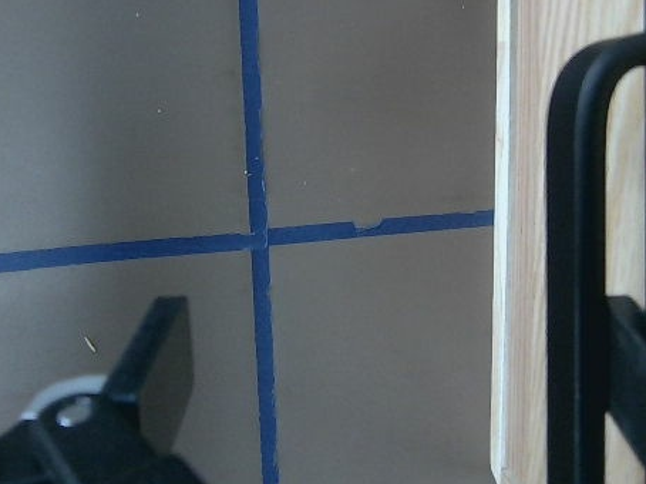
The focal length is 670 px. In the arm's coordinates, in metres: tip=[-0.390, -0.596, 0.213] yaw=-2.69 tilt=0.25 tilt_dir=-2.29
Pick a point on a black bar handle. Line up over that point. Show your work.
Black bar handle: at (574, 285)
Where the gripper would land: (283, 185)
Error right in the image ≈ 0.029 m
Error up in the image ≈ 0.015 m (measured in the arm's xy plane; from this camera angle, the point appears below the landing spot)
Image right, in the arm's axes = (cos(yaw), sin(yaw)) = (cos(-2.69), sin(-2.69)) = (-0.900, -0.436)
Image up, in the arm's axes = (-sin(yaw), cos(yaw)) = (0.436, -0.900)
Move = error right · image right + error up · image up = 0.029 · (-0.900, -0.436) + 0.015 · (0.436, -0.900) = (-0.020, -0.026) m
Goal = tip + move = (-0.390, -0.596) + (-0.020, -0.026) = (-0.410, -0.622) m
Distance to move = √((-0.020)² + (-0.026)²) = 0.033 m
Lined up already (within 0.02 m)? 0.033 ≥ 0.02, so no
